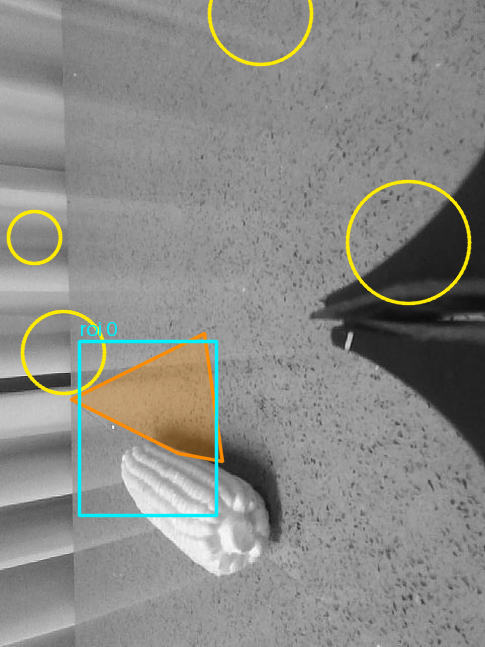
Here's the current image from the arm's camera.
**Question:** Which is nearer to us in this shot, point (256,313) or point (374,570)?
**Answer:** point (374,570)

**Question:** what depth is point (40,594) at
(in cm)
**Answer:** 71.4 cm

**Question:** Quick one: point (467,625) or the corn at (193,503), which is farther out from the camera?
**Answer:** the corn at (193,503)

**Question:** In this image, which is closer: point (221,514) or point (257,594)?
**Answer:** point (221,514)

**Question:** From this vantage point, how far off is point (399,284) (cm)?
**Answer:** 8.2 cm

